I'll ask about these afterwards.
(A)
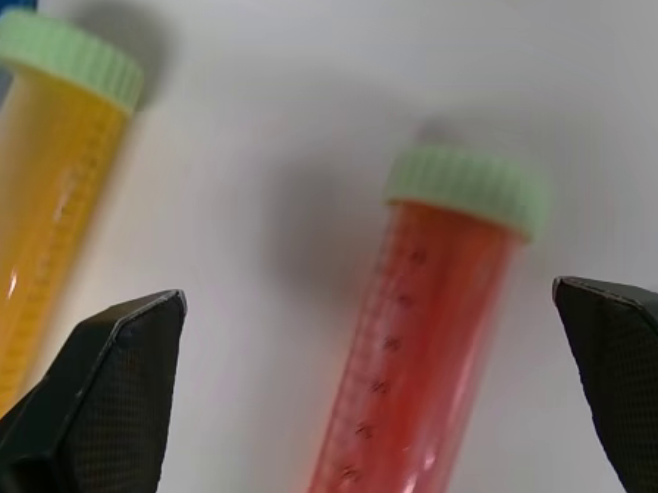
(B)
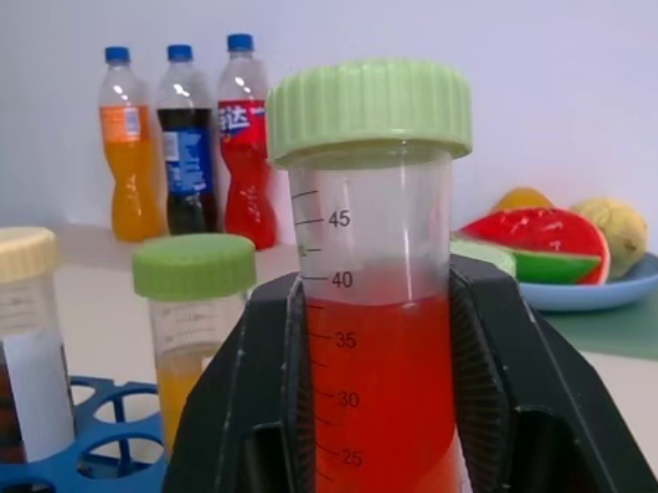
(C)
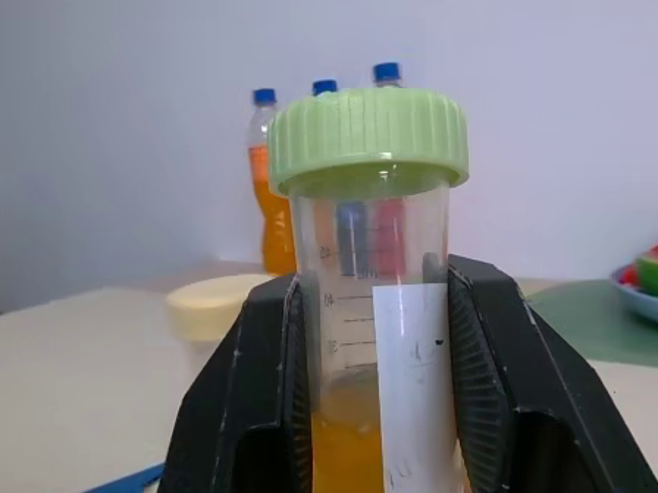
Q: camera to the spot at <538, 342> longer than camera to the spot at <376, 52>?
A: No.
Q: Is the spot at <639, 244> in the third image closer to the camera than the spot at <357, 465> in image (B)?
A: No.
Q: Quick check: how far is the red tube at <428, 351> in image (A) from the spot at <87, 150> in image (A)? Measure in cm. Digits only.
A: 9.0
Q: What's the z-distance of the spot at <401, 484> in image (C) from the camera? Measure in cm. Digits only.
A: 8.5
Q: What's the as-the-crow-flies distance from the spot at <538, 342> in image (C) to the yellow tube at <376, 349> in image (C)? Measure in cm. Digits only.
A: 2.4
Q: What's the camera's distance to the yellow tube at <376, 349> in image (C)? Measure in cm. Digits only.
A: 8.5
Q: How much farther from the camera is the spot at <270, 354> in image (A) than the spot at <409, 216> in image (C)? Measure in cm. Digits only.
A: 5.9
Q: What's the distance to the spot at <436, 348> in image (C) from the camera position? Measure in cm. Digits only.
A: 8.7
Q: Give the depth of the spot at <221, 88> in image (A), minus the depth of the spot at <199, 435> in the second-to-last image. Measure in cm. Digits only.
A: 8.9
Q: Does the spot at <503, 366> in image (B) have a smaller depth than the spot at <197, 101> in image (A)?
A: Yes.
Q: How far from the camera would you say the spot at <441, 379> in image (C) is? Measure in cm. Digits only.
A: 8.7
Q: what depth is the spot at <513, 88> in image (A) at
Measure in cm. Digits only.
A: 14.2
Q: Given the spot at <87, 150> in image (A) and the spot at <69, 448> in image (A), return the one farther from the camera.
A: spot at <87, 150> in image (A)
